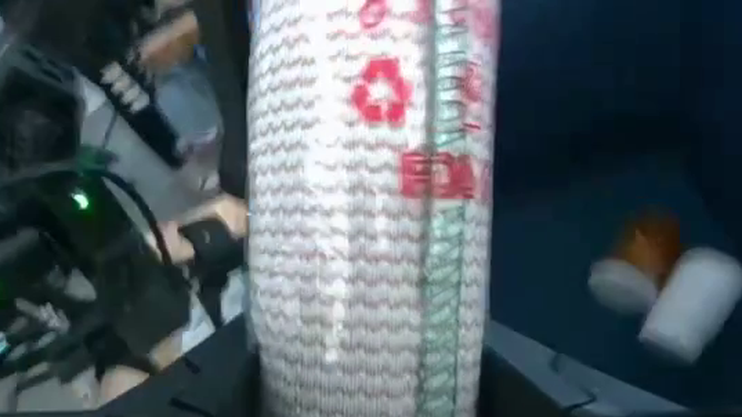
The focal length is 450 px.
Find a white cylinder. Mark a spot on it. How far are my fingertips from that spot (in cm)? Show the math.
Where the fingertips would meet: at (368, 325), depth ≈ 10.9 cm
White cylinder: at (705, 287), depth ≈ 31.2 cm
Forward = object depth − fingertip depth = 31.2 − 10.9 = 20.3 cm
Right of the fingertips ≈ 25.7 cm
Down from the fingertips ≈ 0.9 cm
Total distance = √(forward² + right² + down²) = √(20.3² + 25.7² + 0.9²) = 32.8 cm
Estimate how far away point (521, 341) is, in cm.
8.1
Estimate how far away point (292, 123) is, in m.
0.08
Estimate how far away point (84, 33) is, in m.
0.32
